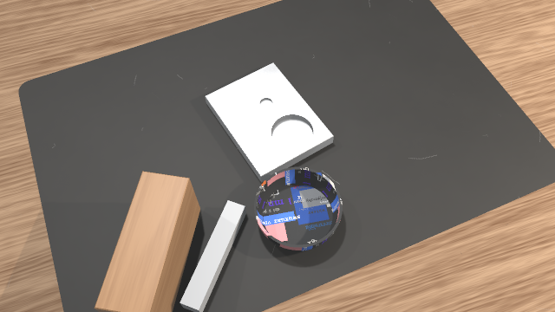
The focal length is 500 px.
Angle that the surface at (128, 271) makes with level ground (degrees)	0°
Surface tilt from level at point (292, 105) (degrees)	0°
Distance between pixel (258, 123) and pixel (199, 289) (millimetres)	182 millimetres
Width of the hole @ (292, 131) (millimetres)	44 millimetres
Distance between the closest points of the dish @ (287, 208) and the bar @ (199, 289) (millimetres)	9 millimetres
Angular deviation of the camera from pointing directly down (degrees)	30°
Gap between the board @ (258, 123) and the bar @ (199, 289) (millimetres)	36 millimetres
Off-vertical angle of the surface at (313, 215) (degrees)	90°
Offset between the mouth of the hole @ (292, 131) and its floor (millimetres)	8 millimetres
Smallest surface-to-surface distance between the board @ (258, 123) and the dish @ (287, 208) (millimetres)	10 millimetres
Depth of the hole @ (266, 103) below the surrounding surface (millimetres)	4 millimetres
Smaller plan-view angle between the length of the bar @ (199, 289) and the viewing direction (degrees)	22°
